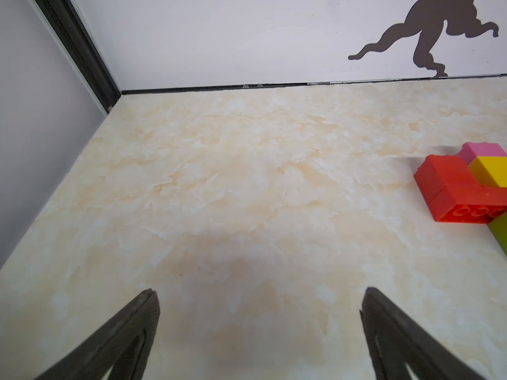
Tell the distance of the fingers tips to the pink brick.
29.0cm
